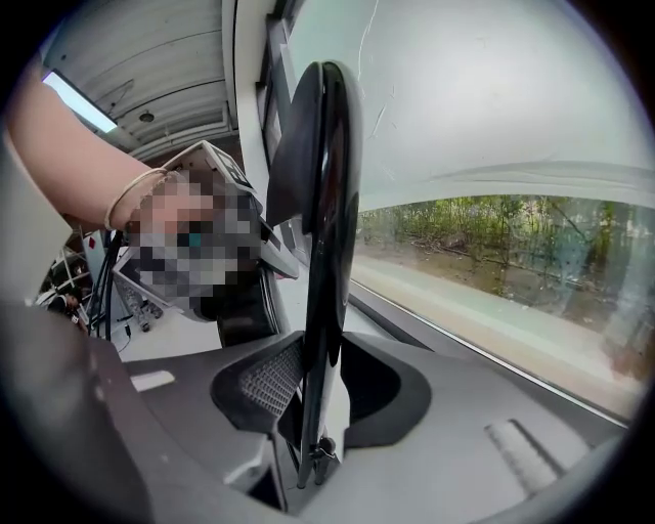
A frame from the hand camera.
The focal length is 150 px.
is pixel [291, 234] more distant from the lens than pixel [445, 192]

yes

What distance is pixel [418, 158] from the camera at (m)?

~0.274 m

How far off is pixel [364, 228] from pixel [451, 253] (m)?

~0.337 m

What's the distance to pixel [364, 228] from the camera position (m)?

~0.598 m

Given 0.6 m, is pixel [451, 253] nearer the camera than that?

yes

